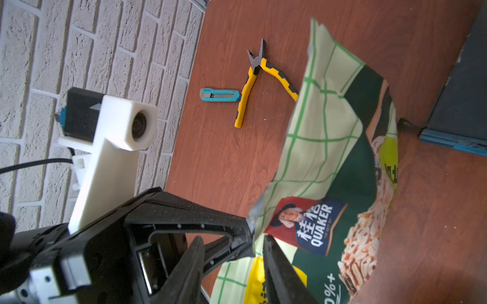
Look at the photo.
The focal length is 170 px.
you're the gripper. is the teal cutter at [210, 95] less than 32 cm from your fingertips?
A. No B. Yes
A.
